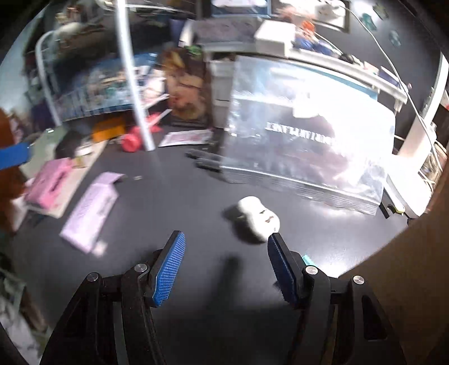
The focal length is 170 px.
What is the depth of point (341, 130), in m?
0.164
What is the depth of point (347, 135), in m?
0.163
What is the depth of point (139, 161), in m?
0.249
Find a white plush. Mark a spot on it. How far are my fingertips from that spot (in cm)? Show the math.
Where the fingertips would meet: at (225, 239), depth ≈ 12.9 cm
White plush: at (264, 223), depth ≈ 15.0 cm
Forward = object depth - fingertip depth = 15.0 - 12.9 = 2.1 cm
Right of the fingertips ≈ 3.5 cm
Down from the fingertips ≈ -0.8 cm
Distance = √(forward² + right² + down²) = √(2.1² + 3.5² + (-0.8)²) = 4.2 cm
